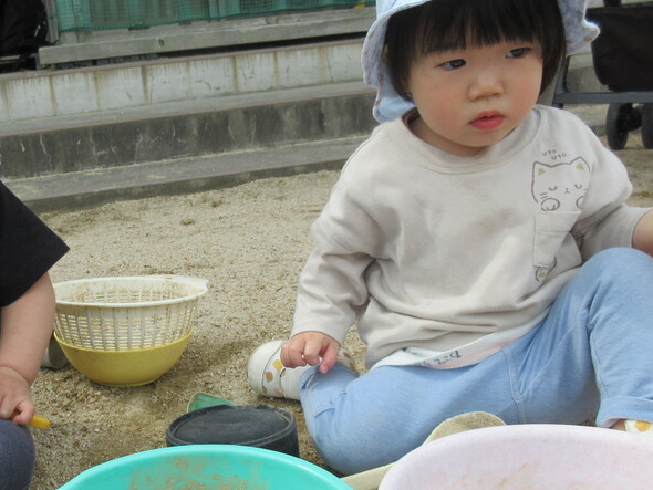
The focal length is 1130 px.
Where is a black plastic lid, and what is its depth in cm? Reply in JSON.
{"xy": [237, 428], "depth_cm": 107.7}
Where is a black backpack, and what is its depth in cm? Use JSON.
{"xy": [7, 25], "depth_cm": 339.0}
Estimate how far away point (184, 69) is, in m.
3.16
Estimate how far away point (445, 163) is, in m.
1.07
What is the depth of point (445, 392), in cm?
105.7
